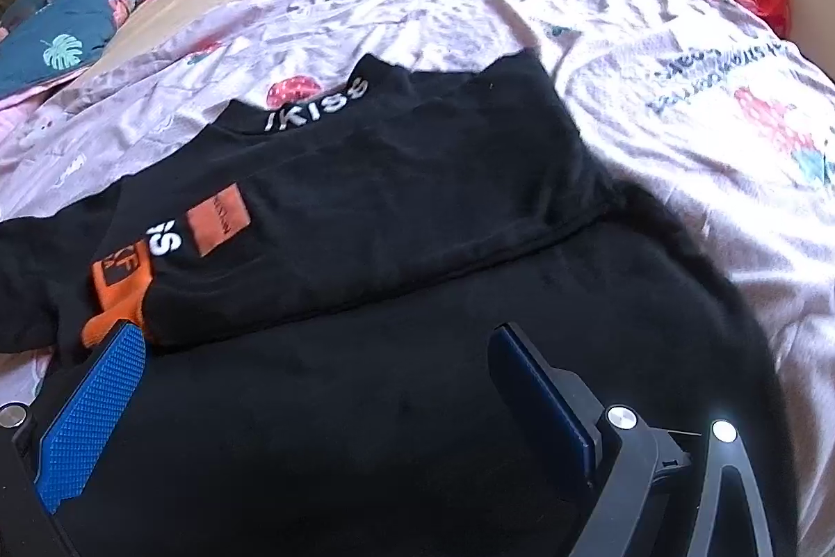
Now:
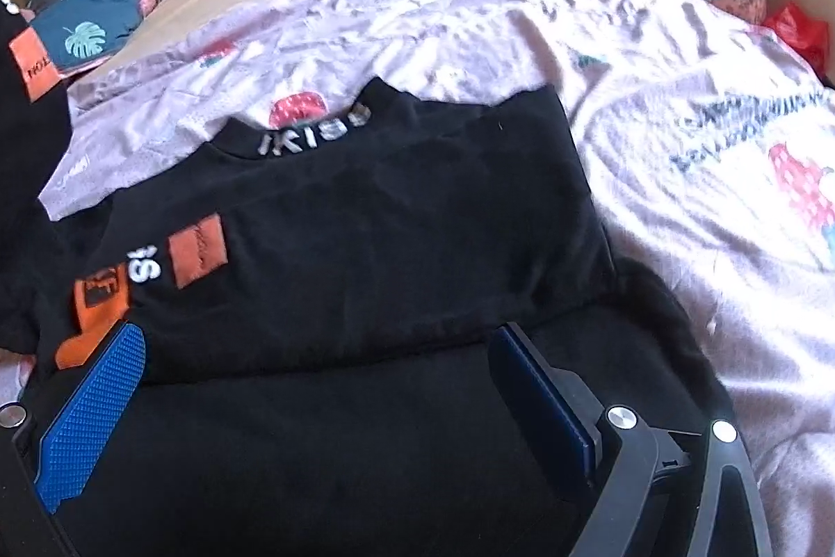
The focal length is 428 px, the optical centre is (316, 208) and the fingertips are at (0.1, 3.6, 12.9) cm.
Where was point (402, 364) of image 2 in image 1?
[438, 289]
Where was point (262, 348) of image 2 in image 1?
[300, 291]
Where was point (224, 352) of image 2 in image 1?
[262, 300]
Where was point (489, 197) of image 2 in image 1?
[490, 143]
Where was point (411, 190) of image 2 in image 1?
[418, 144]
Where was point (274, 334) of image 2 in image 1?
[309, 278]
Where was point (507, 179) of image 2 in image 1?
[504, 126]
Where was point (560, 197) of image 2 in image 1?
[554, 137]
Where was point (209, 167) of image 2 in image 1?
[216, 147]
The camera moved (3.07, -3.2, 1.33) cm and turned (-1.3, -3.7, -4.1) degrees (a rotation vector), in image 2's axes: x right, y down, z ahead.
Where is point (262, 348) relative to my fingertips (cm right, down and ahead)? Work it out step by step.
In image 1: (300, 291)
Lens distortion: too large to triangulate
Depth ~ 20.1 cm
Right of the camera ~ -2.6 cm
Down from the camera ~ 6.9 cm
Offset = (right, down, depth) - fingertips = (-2.6, 6.9, 20.1) - (0.1, 3.6, 12.9) = (-2.7, 3.3, 7.2) cm
Would closing now pinch that exact spot? no
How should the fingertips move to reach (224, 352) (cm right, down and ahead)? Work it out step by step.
In image 1: (262, 300)
Lens distortion: too large to triangulate
Depth ~ 20.3 cm
Right of the camera ~ -4.6 cm
Down from the camera ~ 7.3 cm
Offset = (right, down, depth) - fingertips = (-4.6, 7.3, 20.3) - (0.1, 3.6, 12.9) = (-4.7, 3.7, 7.4) cm
Would closing now pinch that exact spot? no
